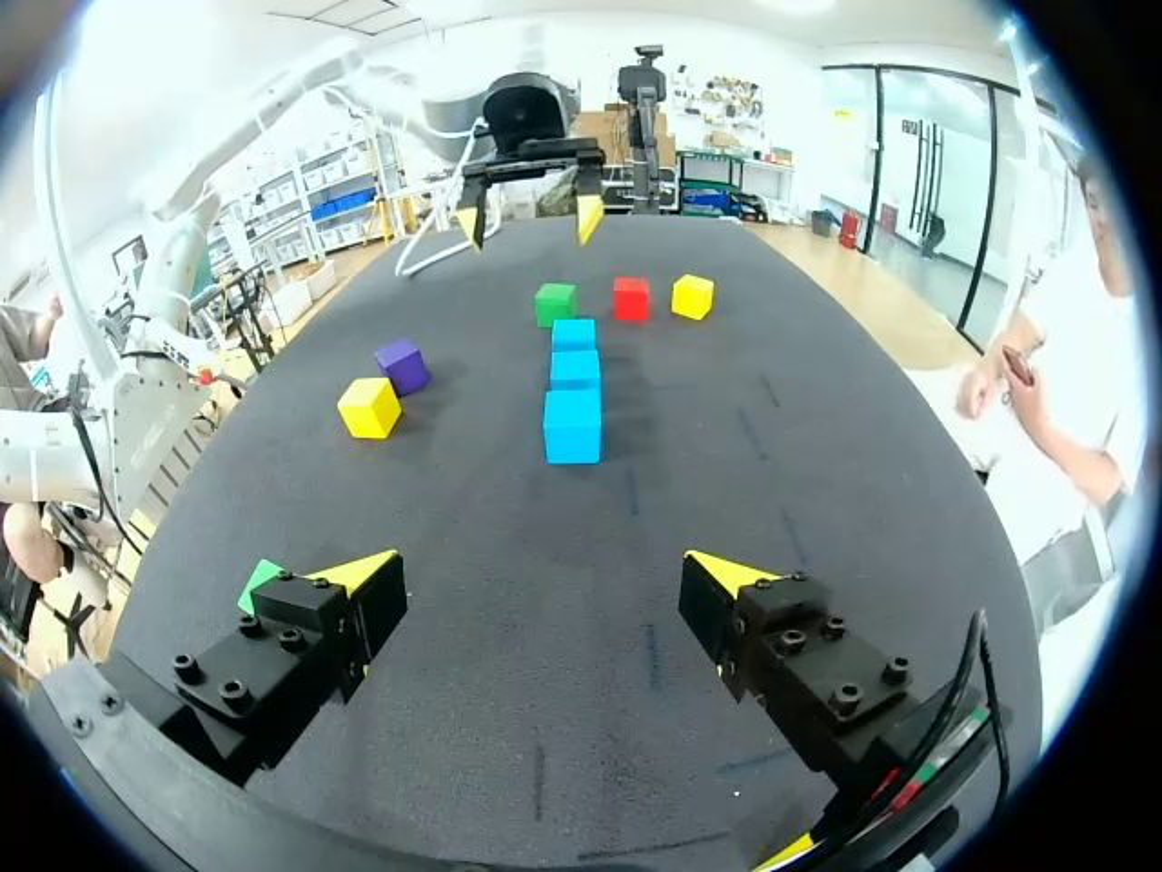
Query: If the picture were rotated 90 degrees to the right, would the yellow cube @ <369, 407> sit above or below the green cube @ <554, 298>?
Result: above
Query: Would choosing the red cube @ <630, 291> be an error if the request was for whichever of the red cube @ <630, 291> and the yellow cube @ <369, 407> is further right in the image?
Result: no
